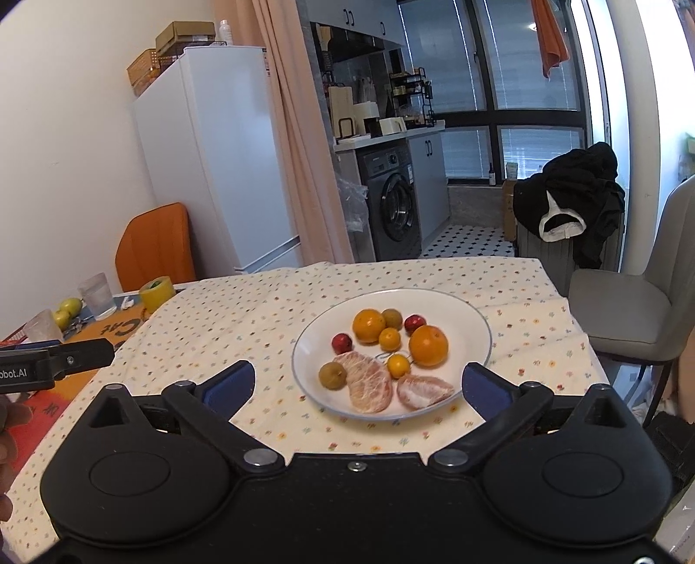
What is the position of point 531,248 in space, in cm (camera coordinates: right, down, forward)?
(66.5, -14.6, 111.4)

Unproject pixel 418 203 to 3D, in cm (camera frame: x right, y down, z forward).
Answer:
(44.2, -60.3, 227.4)

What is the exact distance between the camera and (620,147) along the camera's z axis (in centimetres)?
108.8

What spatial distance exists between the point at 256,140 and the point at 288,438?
1.142 m

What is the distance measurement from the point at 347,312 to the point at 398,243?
1700mm

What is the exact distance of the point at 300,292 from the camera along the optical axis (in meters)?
0.558

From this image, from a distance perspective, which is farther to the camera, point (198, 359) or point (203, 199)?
point (203, 199)

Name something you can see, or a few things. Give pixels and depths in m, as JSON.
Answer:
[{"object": "plate", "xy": [478, 321], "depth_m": 0.333}]

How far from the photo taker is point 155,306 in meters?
0.594

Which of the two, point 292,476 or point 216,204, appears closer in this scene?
point 292,476

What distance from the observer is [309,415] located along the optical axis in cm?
30.3

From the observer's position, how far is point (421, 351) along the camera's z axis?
1.042 feet

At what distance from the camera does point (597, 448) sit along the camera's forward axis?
48 millimetres

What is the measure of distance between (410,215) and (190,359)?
6.327ft

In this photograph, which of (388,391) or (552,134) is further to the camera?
(552,134)

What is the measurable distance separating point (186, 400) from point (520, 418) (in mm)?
87

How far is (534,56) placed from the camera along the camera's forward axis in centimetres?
179.7

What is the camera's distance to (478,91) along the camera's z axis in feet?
7.362
